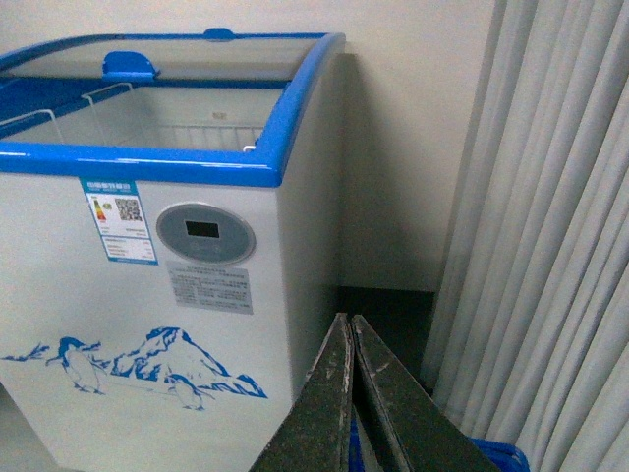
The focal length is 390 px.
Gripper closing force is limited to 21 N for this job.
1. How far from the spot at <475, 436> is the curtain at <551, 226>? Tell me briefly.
Just about 0.546 m.
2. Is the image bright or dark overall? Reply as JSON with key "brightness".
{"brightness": "bright"}
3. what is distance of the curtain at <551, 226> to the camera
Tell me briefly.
Estimated at 0.516 m.
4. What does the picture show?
A white chest freezer with blue trim stands by a pale wall and a light curtain, with a dark pointed gripper in the foreground.
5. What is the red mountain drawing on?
The mountain drawing is blue, not red, and it is on the front of the white freezer.
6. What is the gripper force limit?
The gripper force limit is 21 N.
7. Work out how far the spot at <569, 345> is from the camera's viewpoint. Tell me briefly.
Around 0.499 m.
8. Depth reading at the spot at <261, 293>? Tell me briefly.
I'd estimate 0.472 m.
